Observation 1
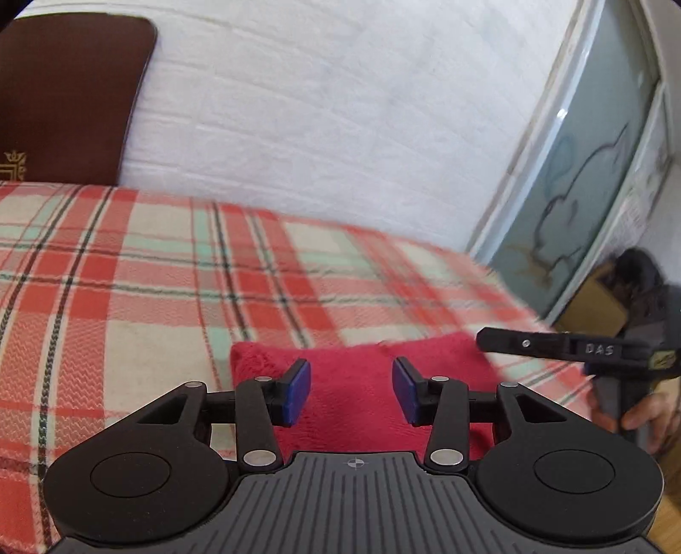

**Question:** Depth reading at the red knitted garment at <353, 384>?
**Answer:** Somewhere near 206 millimeters.

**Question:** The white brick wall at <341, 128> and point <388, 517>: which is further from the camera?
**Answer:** Probably the white brick wall at <341, 128>.

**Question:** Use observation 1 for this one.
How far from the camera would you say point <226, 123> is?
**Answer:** Somewhere near 399 millimeters.

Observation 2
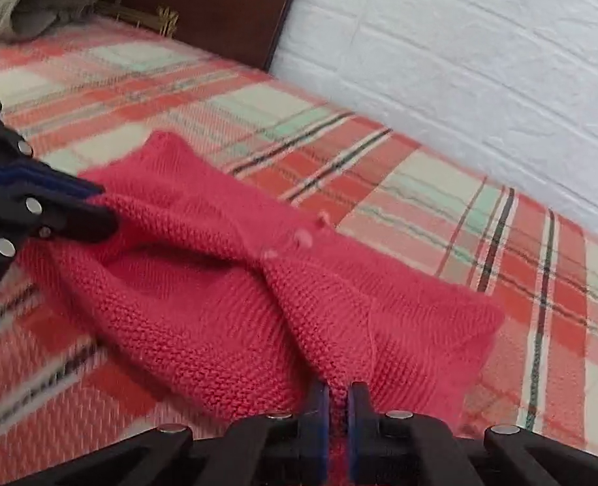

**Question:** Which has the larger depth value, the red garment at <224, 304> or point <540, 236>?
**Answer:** Point <540, 236> is deeper.

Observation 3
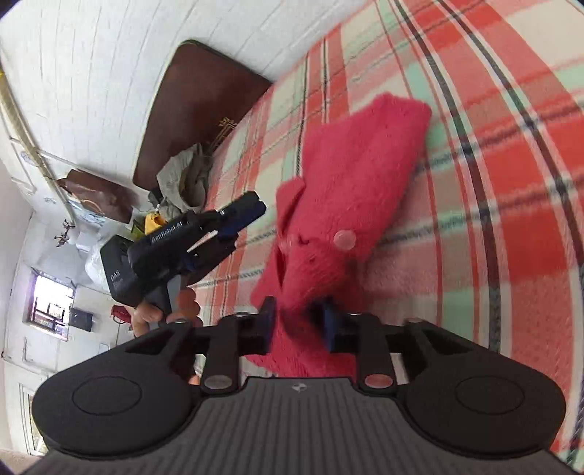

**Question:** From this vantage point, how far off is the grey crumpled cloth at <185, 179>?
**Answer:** I'd say 704 millimeters.

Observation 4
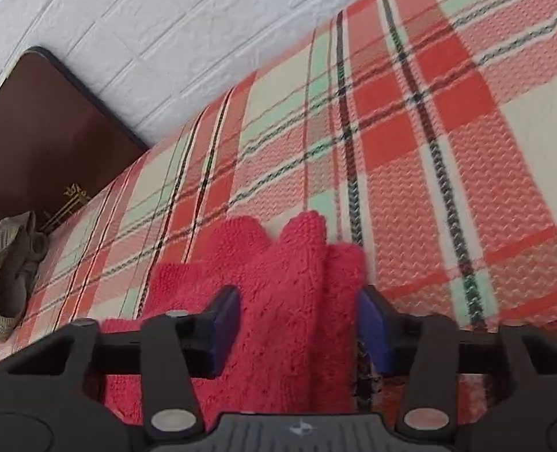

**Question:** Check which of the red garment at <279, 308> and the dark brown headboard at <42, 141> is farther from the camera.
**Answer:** The dark brown headboard sits farther back.

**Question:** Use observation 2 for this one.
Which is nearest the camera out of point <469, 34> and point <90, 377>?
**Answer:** Point <90, 377> sits closer.

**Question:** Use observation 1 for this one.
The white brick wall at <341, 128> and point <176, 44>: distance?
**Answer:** About 306 millimeters, straight-line.

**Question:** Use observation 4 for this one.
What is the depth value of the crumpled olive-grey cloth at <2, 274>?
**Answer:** Depth: 640 millimeters.

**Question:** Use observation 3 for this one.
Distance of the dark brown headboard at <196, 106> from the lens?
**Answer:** Roughly 651 millimeters.

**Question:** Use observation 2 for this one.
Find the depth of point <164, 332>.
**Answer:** That's 179 millimeters.

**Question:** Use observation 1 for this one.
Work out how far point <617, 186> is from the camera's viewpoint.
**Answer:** Its depth is about 1085 millimeters.

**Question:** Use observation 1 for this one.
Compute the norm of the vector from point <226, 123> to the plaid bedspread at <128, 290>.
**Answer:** Somewhere around 305 millimeters.

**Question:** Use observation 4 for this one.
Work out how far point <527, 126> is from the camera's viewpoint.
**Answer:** I'd say 175 millimeters.

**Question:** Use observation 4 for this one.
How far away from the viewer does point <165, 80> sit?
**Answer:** That's 551 millimeters.

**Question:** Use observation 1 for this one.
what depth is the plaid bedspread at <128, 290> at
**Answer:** Looks like 218 millimeters.

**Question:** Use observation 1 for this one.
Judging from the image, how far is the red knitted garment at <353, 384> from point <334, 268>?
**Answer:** The distance is about 208 millimeters.

